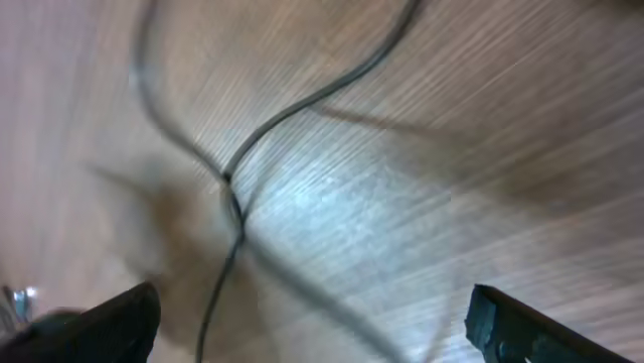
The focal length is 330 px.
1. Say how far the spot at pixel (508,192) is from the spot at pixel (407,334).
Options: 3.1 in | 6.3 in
3.1 in
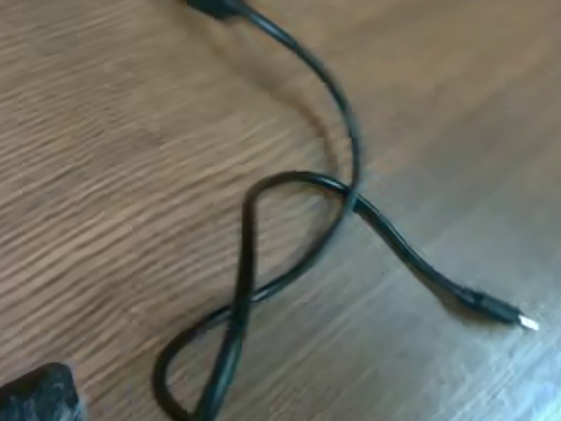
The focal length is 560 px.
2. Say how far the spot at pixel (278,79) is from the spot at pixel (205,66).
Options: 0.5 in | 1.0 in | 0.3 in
1.0 in
